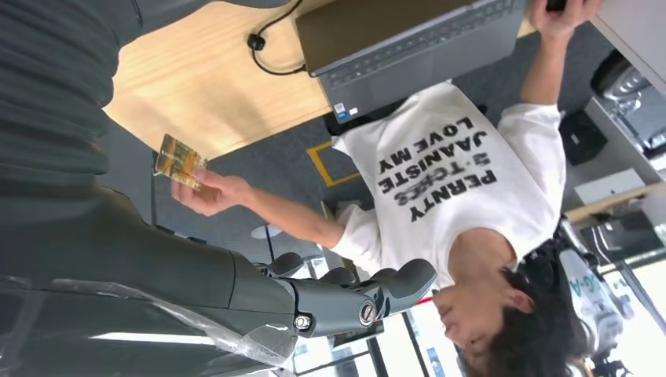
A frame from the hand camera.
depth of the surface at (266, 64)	0.52 m
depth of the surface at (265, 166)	2.16 m
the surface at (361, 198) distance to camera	3.05 m
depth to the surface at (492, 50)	0.65 m
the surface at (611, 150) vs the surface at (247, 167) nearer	the surface at (247, 167)
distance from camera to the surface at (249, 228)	2.88 m
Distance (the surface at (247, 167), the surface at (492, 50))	1.69 m
